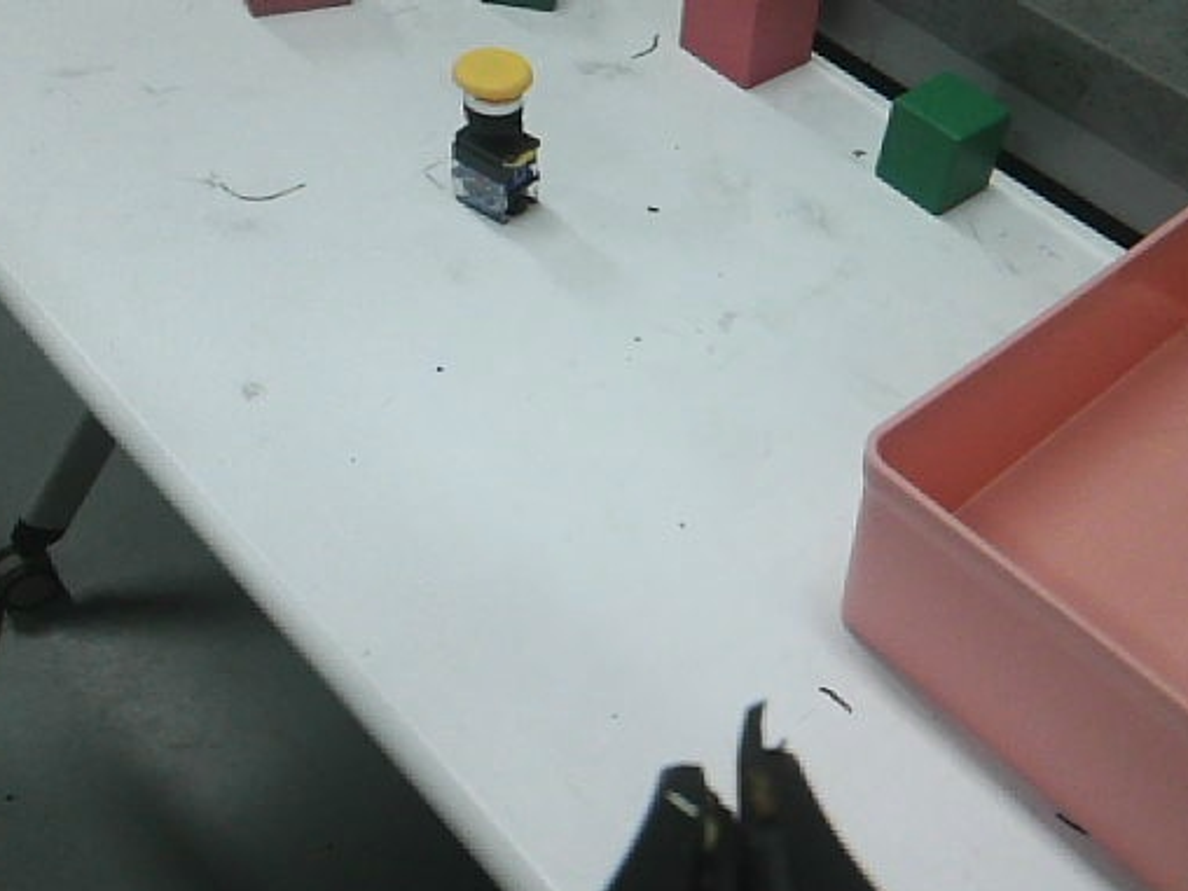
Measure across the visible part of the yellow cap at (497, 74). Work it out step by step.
Actual size: about 3.6 cm
Endpoints: (454, 74), (532, 74)
Apparent size = 532 - 454 = 78 px
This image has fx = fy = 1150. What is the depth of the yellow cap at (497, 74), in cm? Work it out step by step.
Depth = focal length * actual size / apparent size = 1150 * 3.6 / 78 = 53.1 cm
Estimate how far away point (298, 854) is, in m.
1.117
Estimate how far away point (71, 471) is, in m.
1.201
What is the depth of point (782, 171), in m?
0.657
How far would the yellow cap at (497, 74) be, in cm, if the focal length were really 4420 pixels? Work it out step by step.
Depth = focal length * actual size / apparent size = 4420 * 3.6 / 78 = 204.0 cm
